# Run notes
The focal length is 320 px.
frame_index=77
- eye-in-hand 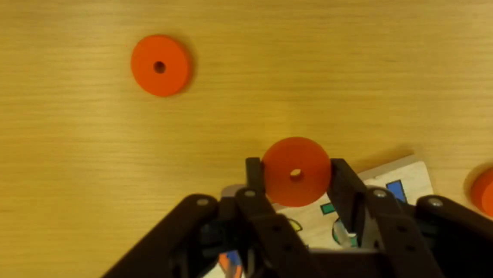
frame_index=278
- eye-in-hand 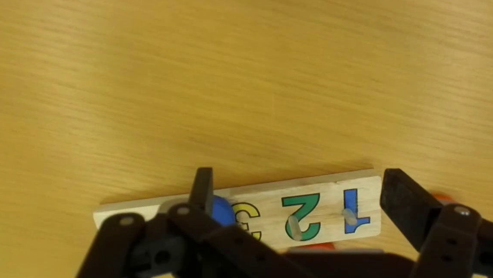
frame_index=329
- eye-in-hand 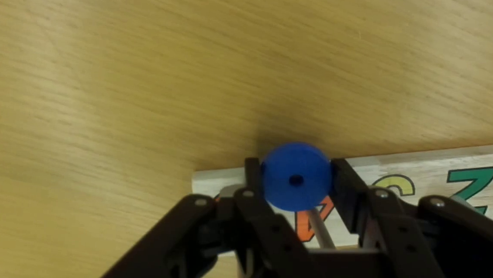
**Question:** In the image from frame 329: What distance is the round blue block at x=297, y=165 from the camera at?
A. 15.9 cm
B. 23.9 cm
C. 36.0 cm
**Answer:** A. 15.9 cm

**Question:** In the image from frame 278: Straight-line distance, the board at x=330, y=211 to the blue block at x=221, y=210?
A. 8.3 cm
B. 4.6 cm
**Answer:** A. 8.3 cm

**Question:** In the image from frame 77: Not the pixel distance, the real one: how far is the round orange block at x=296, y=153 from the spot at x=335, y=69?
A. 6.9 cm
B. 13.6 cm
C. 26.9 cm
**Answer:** A. 6.9 cm

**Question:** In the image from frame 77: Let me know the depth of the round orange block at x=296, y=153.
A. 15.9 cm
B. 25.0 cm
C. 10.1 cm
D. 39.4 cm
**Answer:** A. 15.9 cm

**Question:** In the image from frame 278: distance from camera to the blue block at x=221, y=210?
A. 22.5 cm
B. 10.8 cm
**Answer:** A. 22.5 cm

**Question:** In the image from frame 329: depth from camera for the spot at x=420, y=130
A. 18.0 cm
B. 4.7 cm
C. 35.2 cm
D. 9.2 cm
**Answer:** A. 18.0 cm

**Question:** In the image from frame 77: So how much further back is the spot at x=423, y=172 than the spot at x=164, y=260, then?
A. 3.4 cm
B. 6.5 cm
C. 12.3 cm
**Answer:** C. 12.3 cm

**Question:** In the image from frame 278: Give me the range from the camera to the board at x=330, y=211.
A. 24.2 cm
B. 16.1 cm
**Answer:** A. 24.2 cm

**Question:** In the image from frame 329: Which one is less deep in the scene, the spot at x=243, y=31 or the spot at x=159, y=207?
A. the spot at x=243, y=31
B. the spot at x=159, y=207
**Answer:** A. the spot at x=243, y=31

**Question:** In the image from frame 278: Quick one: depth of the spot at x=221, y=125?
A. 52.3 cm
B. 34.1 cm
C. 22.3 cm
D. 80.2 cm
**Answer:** C. 22.3 cm

